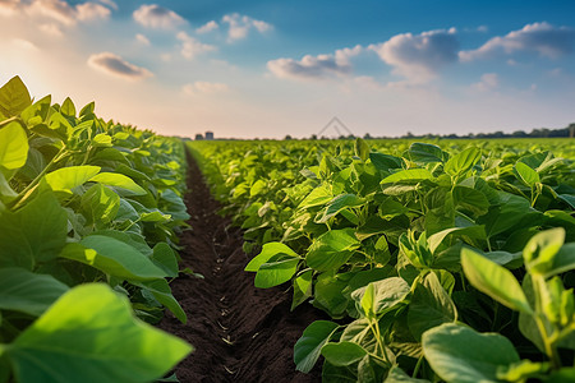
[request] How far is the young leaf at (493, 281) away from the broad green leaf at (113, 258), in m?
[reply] 0.355 m.
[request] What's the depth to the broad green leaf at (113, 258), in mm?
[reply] 611 mm.
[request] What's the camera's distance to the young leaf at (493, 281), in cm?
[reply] 54.3 cm.
